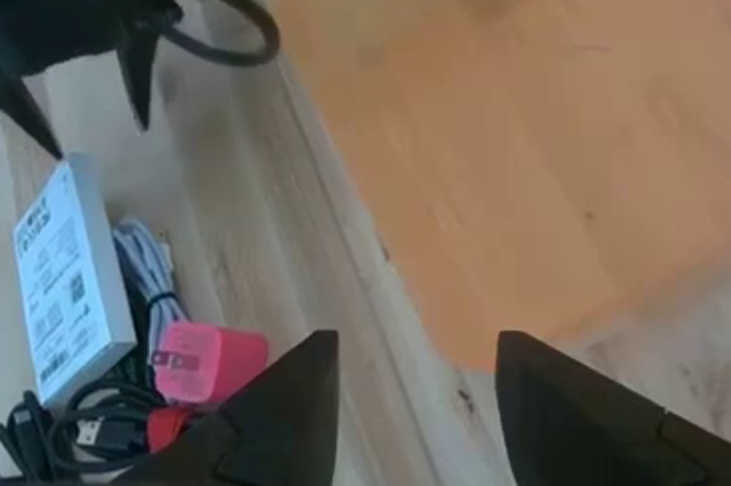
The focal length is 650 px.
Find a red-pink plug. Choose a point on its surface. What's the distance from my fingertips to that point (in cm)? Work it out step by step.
Where the fingertips would meet: pixel (423, 355), depth ≈ 10.9 cm
Red-pink plug: pixel (208, 357), depth ≈ 28.3 cm
Ahead = object depth - fingertip depth = 28.3 - 10.9 = 17.4 cm
Right of the fingertips ≈ -7.7 cm
Down from the fingertips ≈ 3.1 cm
Total distance = sqrt(ahead^2 + right^2 + down^2) = sqrt(17.4^2 + (-7.7)^2 + 3.1^2) = 19.3 cm
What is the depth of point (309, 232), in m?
0.32
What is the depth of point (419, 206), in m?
0.29
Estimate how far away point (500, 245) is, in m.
0.28
